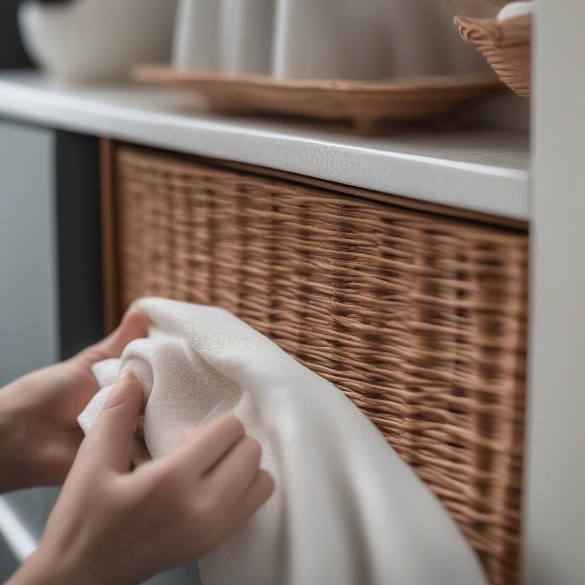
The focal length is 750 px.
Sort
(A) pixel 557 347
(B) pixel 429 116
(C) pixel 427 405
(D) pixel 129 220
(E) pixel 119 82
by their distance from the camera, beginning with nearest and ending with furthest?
1. (A) pixel 557 347
2. (C) pixel 427 405
3. (B) pixel 429 116
4. (D) pixel 129 220
5. (E) pixel 119 82

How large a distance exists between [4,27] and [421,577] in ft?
3.53

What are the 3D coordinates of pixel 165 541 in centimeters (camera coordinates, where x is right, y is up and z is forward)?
(-5, -11, 32)

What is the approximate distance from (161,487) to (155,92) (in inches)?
22.6

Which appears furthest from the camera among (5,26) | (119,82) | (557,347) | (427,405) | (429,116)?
(5,26)

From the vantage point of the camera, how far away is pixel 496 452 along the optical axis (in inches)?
13.6

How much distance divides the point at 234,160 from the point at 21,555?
1.50 ft

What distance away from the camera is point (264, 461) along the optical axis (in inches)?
14.6

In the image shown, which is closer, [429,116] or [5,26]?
[429,116]

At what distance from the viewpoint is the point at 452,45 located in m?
0.57

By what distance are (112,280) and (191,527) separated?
41 cm

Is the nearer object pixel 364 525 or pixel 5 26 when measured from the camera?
pixel 364 525

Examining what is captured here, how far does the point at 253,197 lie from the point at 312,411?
0.59 feet

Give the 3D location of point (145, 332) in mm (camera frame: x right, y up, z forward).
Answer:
(-94, -25, 478)

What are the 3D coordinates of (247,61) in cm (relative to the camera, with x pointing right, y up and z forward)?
(-4, 19, 61)

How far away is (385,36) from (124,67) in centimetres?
46

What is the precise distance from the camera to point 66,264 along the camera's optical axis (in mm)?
675

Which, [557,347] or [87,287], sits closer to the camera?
[557,347]

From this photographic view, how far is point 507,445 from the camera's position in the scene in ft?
1.11

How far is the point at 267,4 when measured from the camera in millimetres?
615

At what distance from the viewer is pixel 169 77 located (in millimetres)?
588

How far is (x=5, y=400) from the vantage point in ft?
1.54

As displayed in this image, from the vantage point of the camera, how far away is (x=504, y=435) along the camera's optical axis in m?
0.34
